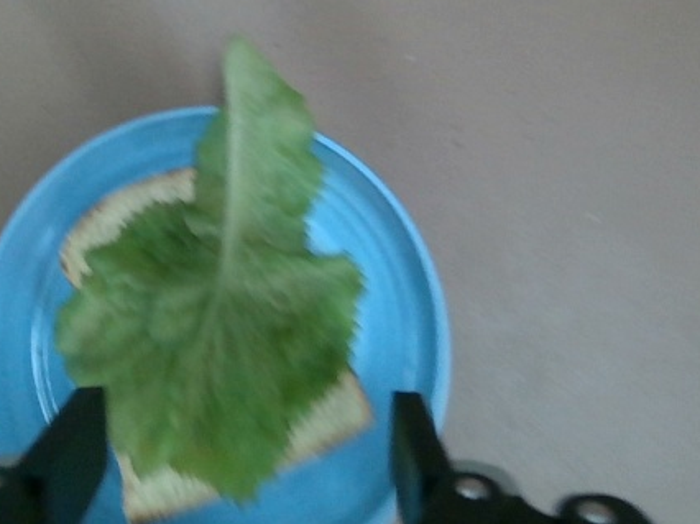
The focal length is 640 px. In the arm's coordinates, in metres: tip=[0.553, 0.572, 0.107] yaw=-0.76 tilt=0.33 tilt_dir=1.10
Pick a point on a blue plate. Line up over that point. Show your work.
Blue plate: at (314, 519)
Where the gripper would land: (287, 383)
Gap right in the image ~ 0.009 m
Gap up in the image ~ -0.054 m
Image right, in the arm's axes = (cos(yaw), sin(yaw)) = (cos(-0.76), sin(-0.76)) = (0.725, -0.689)
Image up, in the arm's axes = (-sin(yaw), cos(yaw)) = (0.689, 0.725)
Move = gap right * image right + gap up * image up = 0.009 * (0.725, -0.689) + (-0.054) * (0.689, 0.725) = (-0.031, -0.045) m
Goal = tip + move = (0.553, 0.572) + (-0.031, -0.045) = (0.522, 0.527) m
Length of the move = sqrt((-0.031)**2 + (-0.045)**2) = 0.055 m
Lined up before the move (within 0.02 m)? 0.055 >= 0.02, so no
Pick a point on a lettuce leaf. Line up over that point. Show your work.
Lettuce leaf: at (212, 327)
Where the gripper would land: (287, 383)
Gap right in the image ~ -0.028 m
Gap up in the image ~ 0.022 m
Image right, in the arm's axes = (cos(yaw), sin(yaw)) = (cos(-0.76), sin(-0.76)) = (0.725, -0.689)
Image up, in the arm's axes = (-sin(yaw), cos(yaw)) = (0.689, 0.725)
Move = gap right * image right + gap up * image up = -0.028 * (0.725, -0.689) + 0.022 * (0.689, 0.725) = (-0.005, 0.035) m
Goal = tip + move = (0.553, 0.572) + (-0.005, 0.035) = (0.548, 0.607) m
Length of the move = sqrt((-0.005)**2 + 0.035**2) = 0.035 m
Lined up before the move (within 0.02 m)? 0.035 >= 0.02, so no
